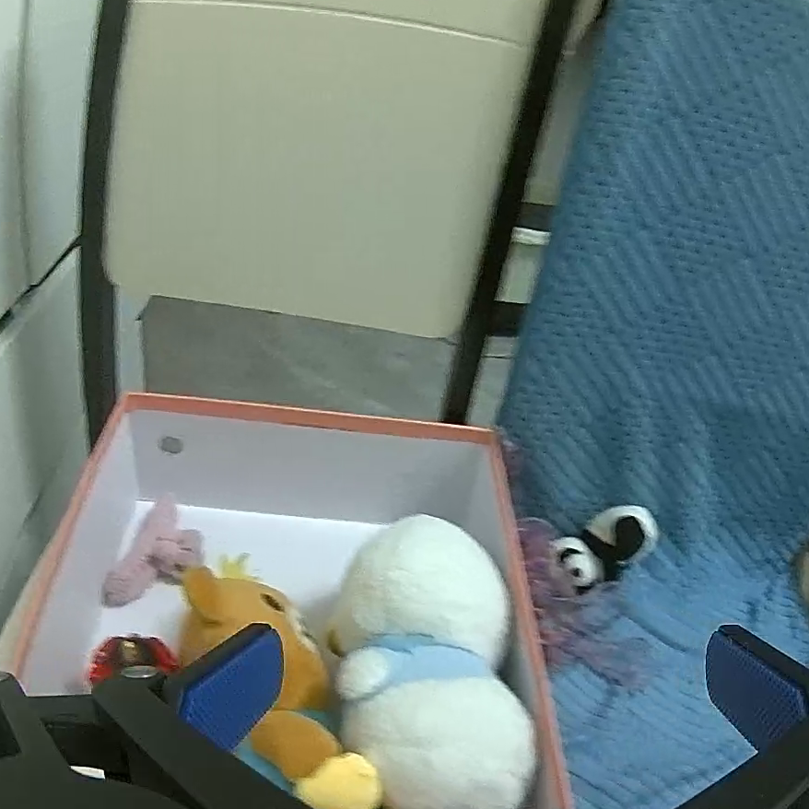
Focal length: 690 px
In the camera image, which one lacks the other on its left side: the pink plush seen at (153, 552) or the orange bear? Answer: the pink plush
Would the pink plush seen at (153, 552) have to move rightward in the image to sit directly above or below the orange bear? Answer: yes
Within the frame, could more equal-width items be lined up side by side to the right of the small panda plush seen at (600, 552) than to its left? Answer: no
After turning this image 90 degrees to the right, is the small panda plush seen at (600, 552) in the bottom or top half? Answer: bottom
